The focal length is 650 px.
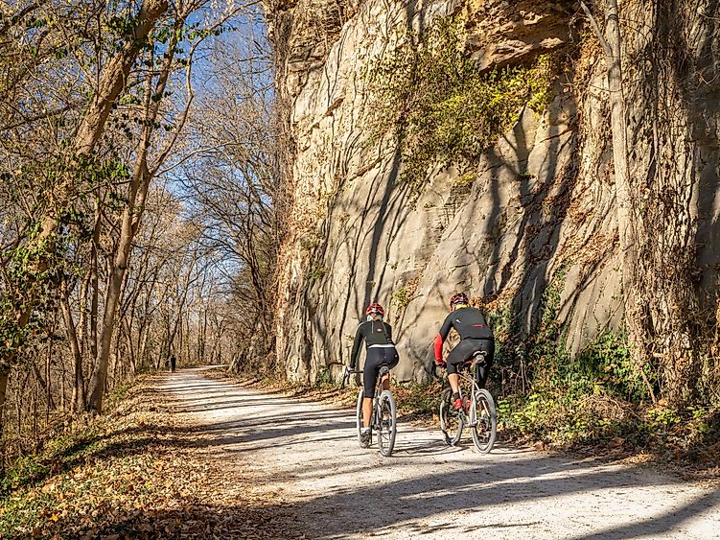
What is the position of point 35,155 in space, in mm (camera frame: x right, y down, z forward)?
(-6760, -2381, 13737)

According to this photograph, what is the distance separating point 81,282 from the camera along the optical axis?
23.1 meters

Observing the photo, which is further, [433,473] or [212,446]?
[212,446]

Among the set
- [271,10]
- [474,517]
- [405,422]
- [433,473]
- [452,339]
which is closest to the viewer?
[474,517]

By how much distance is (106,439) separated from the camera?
1281cm

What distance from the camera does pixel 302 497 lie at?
23.2 ft

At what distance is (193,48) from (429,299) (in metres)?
8.29

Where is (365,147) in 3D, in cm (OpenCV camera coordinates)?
(21, -435, 2314)

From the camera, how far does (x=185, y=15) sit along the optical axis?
14.2 m

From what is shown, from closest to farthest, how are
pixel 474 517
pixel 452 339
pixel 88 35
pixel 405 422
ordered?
1. pixel 474 517
2. pixel 88 35
3. pixel 405 422
4. pixel 452 339

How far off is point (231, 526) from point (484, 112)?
14396mm

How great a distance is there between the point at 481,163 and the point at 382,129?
201 inches

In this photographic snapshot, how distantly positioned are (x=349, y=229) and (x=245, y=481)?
1545cm

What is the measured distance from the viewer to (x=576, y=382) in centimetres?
1098

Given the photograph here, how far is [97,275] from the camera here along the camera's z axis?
68.2ft

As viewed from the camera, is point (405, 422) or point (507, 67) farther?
point (507, 67)

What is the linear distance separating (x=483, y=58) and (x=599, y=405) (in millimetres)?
11444

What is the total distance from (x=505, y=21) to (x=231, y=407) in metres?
13.0

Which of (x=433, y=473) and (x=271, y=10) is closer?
(x=433, y=473)

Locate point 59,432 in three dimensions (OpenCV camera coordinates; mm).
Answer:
(-8061, 4354, 17680)

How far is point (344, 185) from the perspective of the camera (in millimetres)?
24419

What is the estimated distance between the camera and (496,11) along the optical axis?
17.3 meters

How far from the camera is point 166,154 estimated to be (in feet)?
56.9
